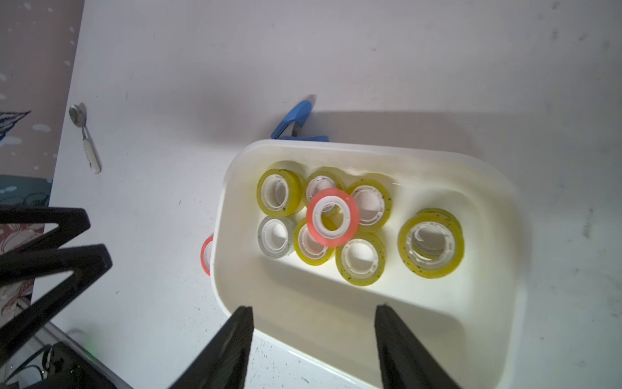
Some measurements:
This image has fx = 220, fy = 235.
- the move, not forward, that aims the claw at the blue clip at pixel (294, 119)? Answer in cm.
= left 2.1 and up 4.6
- find the forward offset of the blue clip at pixel (294, 119) from the fingertips along the tool axis
Answer in cm. Just the number.
= 19.8
- With respect to the gripper, is the tape roll at pixel (431, 239) located on the left or on the right?
= right
- Tool tip moves 20 cm along its heading. Still short of the tape roll at pixel (431, 239) afterwards?
= no
